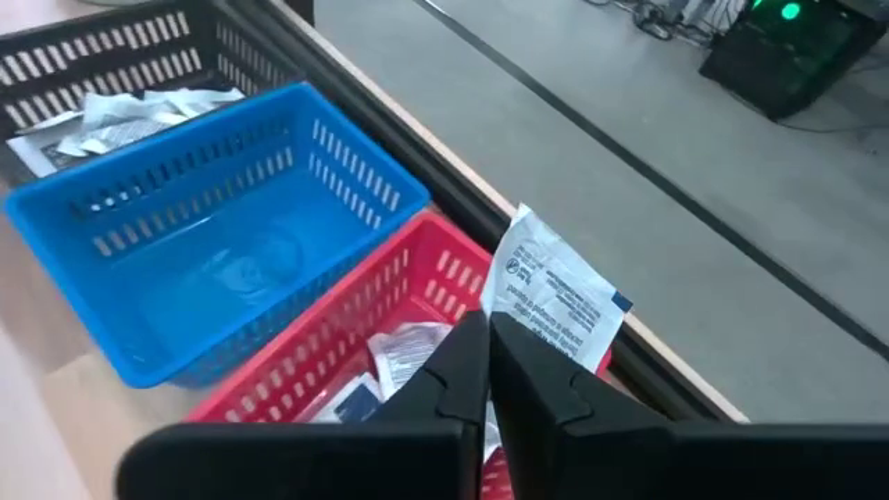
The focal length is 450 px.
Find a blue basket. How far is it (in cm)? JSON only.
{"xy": [196, 234], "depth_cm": 26.1}
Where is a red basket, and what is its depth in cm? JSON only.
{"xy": [418, 279], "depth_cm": 25.2}
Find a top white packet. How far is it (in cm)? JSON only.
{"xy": [545, 286], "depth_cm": 11.9}
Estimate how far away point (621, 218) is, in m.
1.63
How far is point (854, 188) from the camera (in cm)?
201.2
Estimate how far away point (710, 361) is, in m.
1.34
